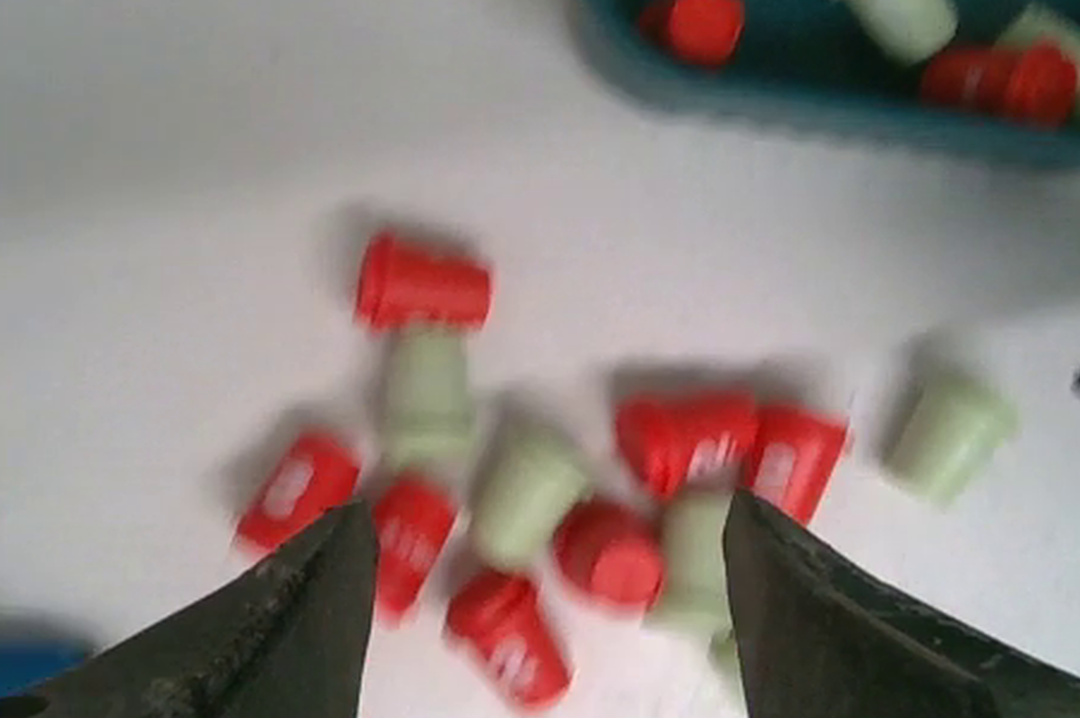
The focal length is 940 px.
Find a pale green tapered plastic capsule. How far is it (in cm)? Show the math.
Pixel: (429, 408)
Endpoints: (428, 329), (428, 460)
Span in pixels = 460 - 329 = 131 px
Actual span ~ 4.5 cm
Distance from the camera = focal length * actual span / span in pixels = 940 * 4.5 / 131 = 32.3 cm
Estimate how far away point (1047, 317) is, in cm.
36.0
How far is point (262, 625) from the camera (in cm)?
10.6
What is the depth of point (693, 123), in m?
0.352
